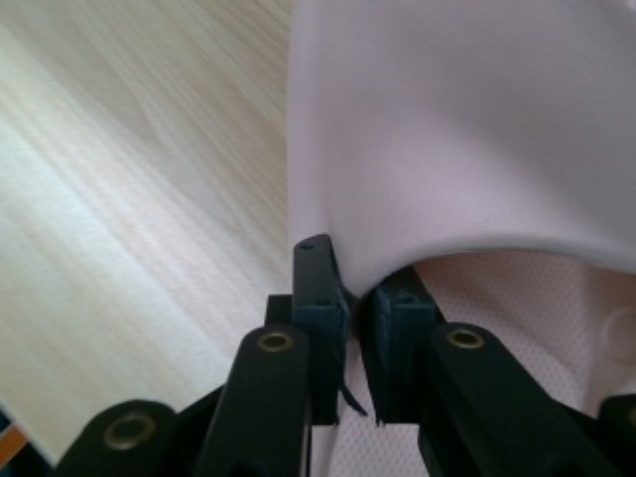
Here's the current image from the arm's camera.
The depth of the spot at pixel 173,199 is 6.8 inches.
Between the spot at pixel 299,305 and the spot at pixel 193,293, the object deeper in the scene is the spot at pixel 193,293.
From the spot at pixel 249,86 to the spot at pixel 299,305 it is 4.9 inches.
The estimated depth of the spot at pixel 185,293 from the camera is 6.7 inches.
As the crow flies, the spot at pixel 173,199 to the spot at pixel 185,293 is 1.5 inches.
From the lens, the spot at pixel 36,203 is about 6.8 inches away.
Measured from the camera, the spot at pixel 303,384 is 2.4 inches away.
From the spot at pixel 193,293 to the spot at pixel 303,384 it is 4.7 inches.
